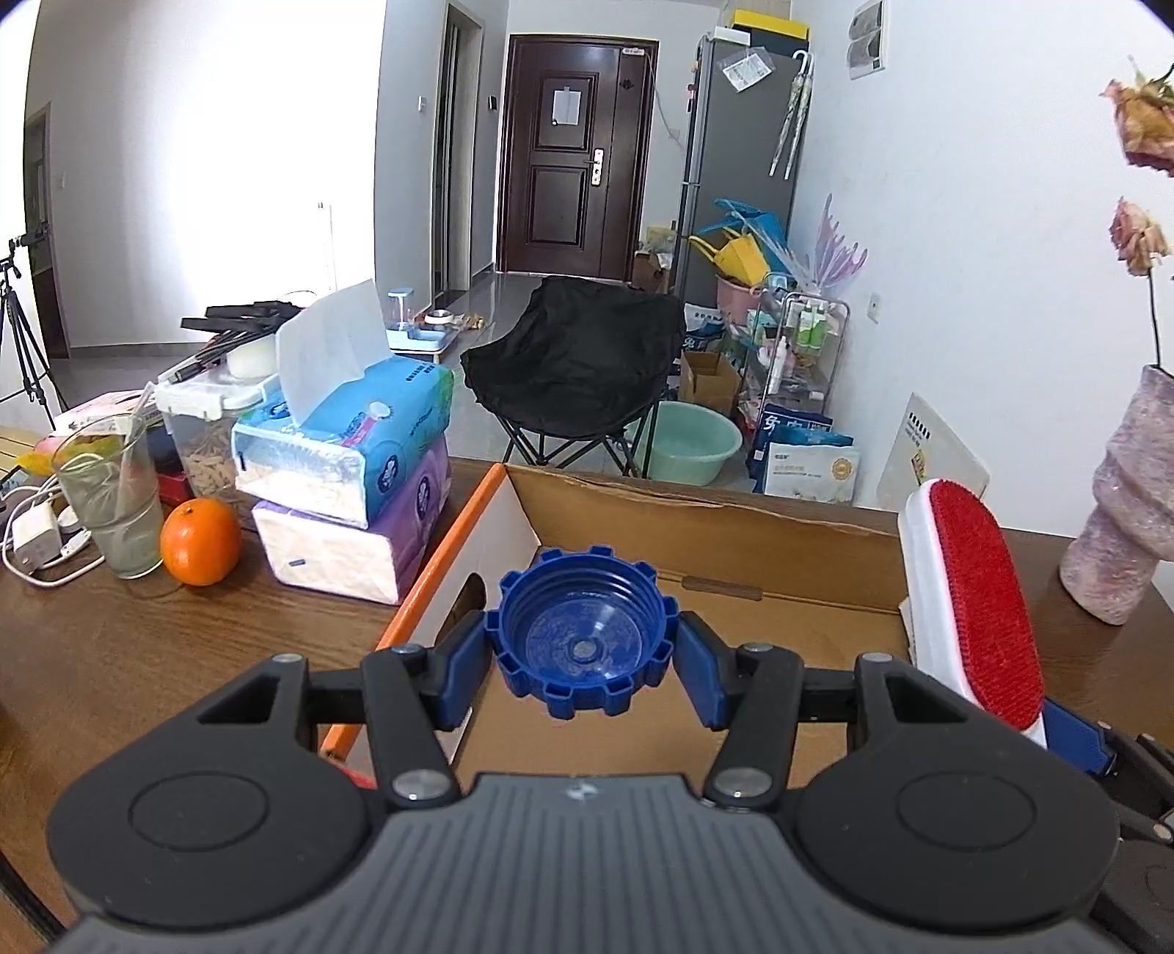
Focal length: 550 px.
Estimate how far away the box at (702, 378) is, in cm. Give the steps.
Actual size ≈ 23.4 cm
Endpoints: (682, 371), (737, 390)
Size in the image = √((737 − 682)² + (390 − 371)²) = 58 px
Depth = focal length × actual size / size in the image = 550 × 23.4 / 58 = 221.9 cm
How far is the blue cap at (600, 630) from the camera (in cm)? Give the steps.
Actual size ≈ 4.7 cm
Endpoints: (490, 639), (675, 625)
Size in the image = √((675 − 490)² + (639 − 625)²) = 186 px
Depth = focal length × actual size / size in the image = 550 × 4.7 / 186 = 13.9 cm
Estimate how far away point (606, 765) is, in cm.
26.0
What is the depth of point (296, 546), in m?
0.314
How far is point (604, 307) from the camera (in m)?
1.545
